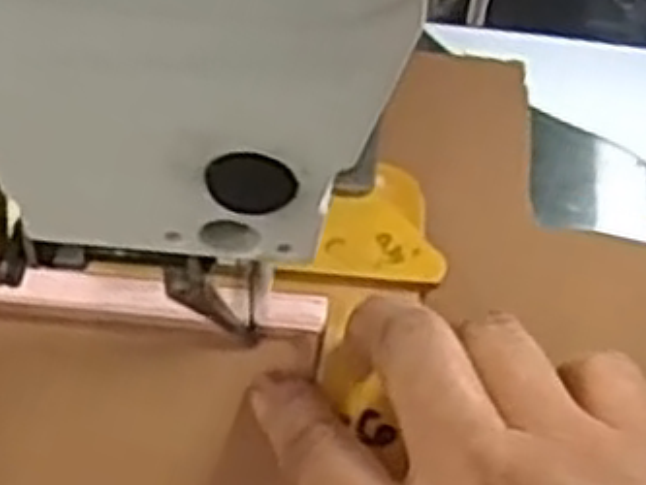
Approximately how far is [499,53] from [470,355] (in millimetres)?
159

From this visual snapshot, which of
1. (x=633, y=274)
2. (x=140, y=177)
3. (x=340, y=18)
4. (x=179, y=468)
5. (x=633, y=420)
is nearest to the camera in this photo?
(x=340, y=18)

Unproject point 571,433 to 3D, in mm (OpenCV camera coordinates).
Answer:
(56, 43, 294)

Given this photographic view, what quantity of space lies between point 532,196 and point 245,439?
0.121m

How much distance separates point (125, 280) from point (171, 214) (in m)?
0.101

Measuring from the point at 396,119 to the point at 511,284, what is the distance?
0.067 metres

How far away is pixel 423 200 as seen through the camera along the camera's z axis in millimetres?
393

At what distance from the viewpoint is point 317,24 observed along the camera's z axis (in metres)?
0.216

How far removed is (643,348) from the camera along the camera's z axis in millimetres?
371

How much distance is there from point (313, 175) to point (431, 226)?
0.131 meters

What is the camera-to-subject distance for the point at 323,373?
0.360 m

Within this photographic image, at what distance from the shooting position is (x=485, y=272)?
38.1cm

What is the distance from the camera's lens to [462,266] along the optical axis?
0.380 m

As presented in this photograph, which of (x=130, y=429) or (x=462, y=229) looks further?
(x=462, y=229)

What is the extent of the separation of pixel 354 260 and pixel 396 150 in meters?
0.047

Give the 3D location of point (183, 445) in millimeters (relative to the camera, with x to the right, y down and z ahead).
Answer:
(-36, 53, 348)

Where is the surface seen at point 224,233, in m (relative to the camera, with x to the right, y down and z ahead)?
(-0.021, -0.002, 0.284)

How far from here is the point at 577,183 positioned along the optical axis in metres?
0.408

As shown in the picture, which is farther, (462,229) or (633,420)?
(462,229)

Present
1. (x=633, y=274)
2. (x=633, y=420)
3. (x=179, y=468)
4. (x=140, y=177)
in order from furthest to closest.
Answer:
1. (x=633, y=274)
2. (x=179, y=468)
3. (x=633, y=420)
4. (x=140, y=177)

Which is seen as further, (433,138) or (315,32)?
(433,138)

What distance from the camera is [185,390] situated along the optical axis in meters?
0.358

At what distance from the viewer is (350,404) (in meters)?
0.352
